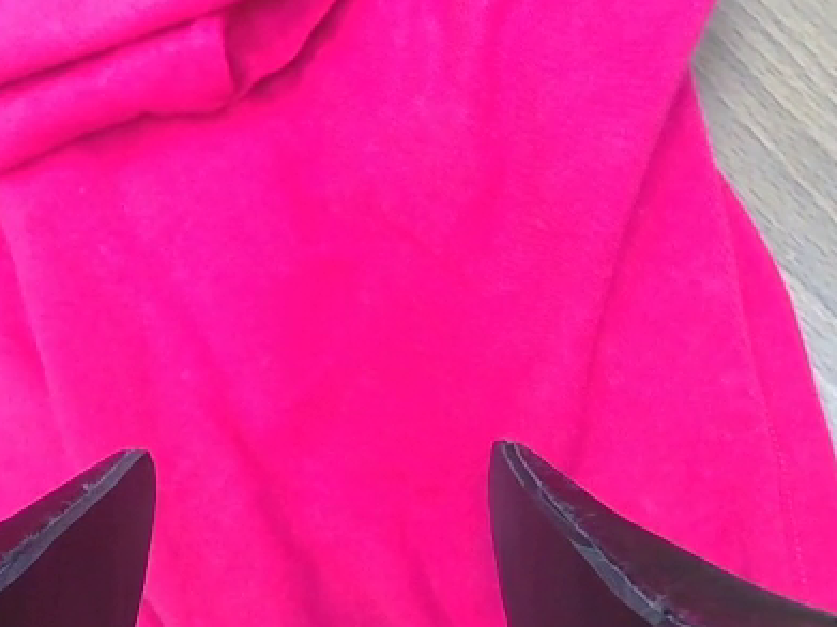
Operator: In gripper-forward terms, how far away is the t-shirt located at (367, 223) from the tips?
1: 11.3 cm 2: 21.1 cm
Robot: 1: 11.3 cm
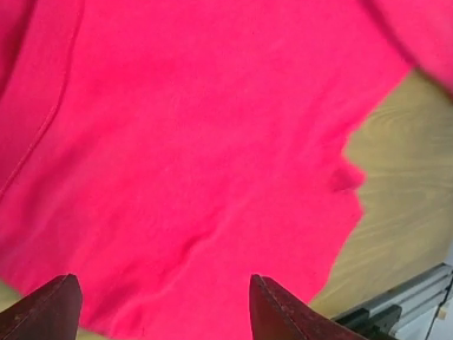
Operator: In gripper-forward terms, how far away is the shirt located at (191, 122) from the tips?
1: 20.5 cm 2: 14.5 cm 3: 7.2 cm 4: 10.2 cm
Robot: 4: 10.2 cm
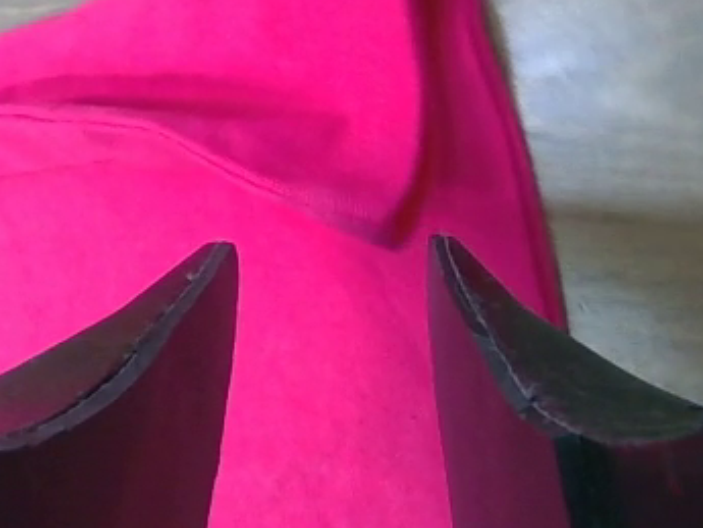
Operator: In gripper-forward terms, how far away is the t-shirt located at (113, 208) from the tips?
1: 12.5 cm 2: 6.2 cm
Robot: 2: 6.2 cm
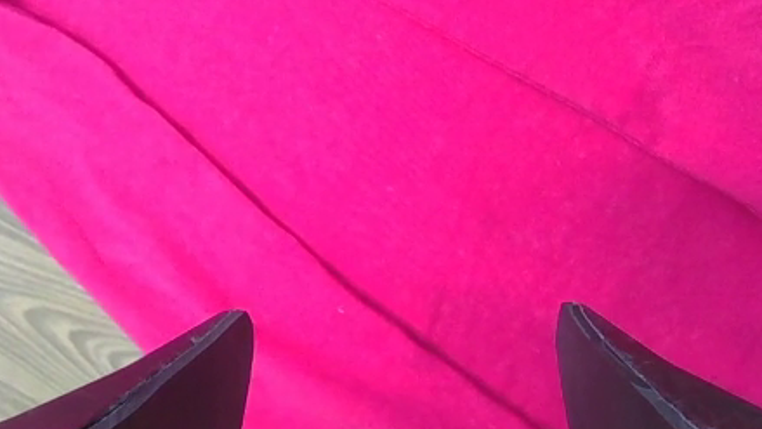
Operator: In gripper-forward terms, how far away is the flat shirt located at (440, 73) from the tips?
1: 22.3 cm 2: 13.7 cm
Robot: 2: 13.7 cm
